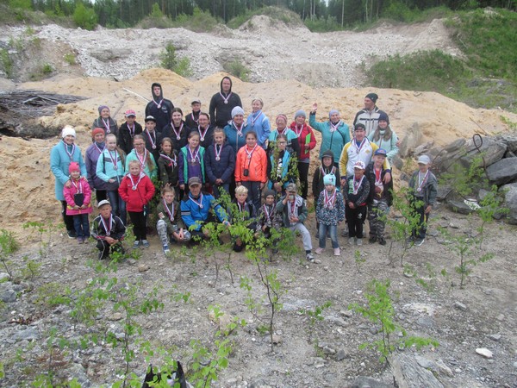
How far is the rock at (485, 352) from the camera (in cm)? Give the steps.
Opposite edges: (476, 348), (493, 357)
True size: about 18.9 cm
Apparent size = sqrt((493 - 476)^2 + (357 - 348)^2) = 19 px
Focal length: about 400 px
Depth = focal length * true size / apparent size = 400 * 18.9 / 19 = 397.9 cm
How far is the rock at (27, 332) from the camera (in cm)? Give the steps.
Opposite edges: (12, 338), (38, 331)
True size: about 28.0 cm
Apparent size = sqrt((38 - 12)^2 + (338 - 331)^2) = 27 px
Depth = focal length * true size / apparent size = 400 * 28.0 / 27 = 414.8 cm
